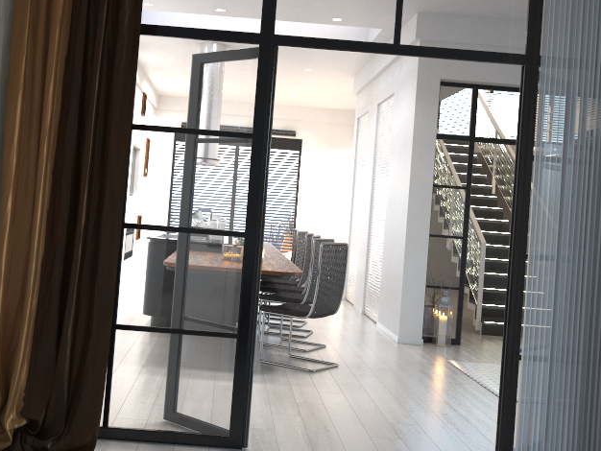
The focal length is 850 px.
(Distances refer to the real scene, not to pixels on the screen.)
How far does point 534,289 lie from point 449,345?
459cm

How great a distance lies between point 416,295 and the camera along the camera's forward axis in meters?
8.73

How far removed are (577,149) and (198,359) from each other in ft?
7.11

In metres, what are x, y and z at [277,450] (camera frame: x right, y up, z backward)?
(-0.12, -1.16, -4.47)

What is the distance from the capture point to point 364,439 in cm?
486

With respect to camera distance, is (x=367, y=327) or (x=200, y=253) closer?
(x=200, y=253)

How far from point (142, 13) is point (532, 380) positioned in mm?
2687

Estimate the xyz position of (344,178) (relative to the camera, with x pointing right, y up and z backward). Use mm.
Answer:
(865, 934, -17078)

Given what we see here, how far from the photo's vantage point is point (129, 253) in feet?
14.3

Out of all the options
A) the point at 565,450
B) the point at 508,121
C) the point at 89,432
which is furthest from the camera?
the point at 508,121

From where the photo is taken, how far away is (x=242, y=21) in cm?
438

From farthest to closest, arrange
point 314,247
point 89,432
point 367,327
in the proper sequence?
point 367,327
point 314,247
point 89,432

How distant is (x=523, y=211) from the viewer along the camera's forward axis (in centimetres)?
451

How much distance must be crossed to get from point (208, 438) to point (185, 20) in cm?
216

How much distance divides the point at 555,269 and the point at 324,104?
12.3 metres

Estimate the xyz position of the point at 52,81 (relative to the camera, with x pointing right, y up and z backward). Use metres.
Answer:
(-1.19, 0.69, -3.98)

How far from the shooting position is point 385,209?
10.1 metres

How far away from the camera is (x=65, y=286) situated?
13.2 feet

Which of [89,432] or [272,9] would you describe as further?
[272,9]

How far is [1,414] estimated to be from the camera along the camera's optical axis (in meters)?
3.95

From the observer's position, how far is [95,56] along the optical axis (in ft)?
13.0

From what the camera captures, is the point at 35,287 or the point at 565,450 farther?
the point at 565,450

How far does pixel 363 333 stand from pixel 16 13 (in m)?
6.01
